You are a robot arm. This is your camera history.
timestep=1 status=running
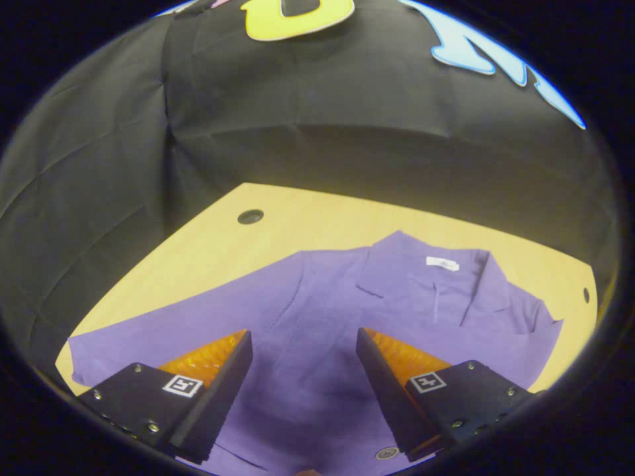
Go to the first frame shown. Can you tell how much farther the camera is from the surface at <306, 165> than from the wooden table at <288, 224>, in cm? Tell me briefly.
Roughly 5.6 cm.
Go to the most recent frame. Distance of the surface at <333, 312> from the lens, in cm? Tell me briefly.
The surface at <333, 312> sits about 21.2 cm away.
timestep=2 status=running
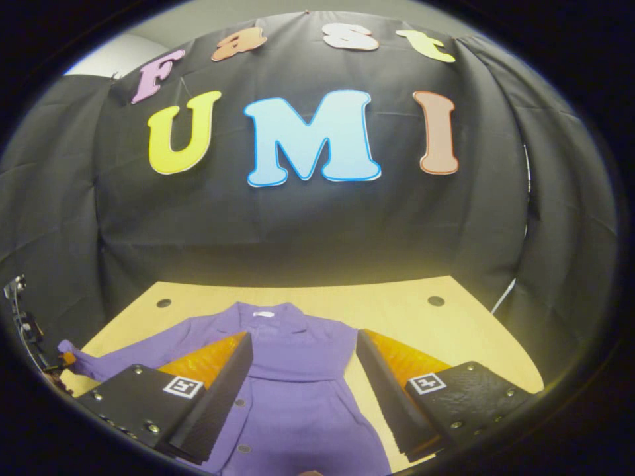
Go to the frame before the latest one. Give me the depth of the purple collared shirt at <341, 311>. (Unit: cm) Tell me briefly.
It's roughly 21.3 cm from the lens.
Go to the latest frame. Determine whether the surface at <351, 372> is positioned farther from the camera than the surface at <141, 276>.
no
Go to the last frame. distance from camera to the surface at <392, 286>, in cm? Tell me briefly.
About 60.1 cm from the camera.
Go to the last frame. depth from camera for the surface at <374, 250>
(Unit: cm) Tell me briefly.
Maybe 58.3 cm.
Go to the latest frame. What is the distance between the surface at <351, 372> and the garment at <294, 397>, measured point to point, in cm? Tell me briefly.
Roughly 11.8 cm.
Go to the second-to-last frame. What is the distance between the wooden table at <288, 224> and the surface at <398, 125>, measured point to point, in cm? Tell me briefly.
Estimated: 26.5 cm.
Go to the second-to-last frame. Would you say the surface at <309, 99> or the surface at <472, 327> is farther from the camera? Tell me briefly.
The more distant is the surface at <309, 99>.
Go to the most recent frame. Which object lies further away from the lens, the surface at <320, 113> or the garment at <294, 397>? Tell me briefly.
That would be the surface at <320, 113>.
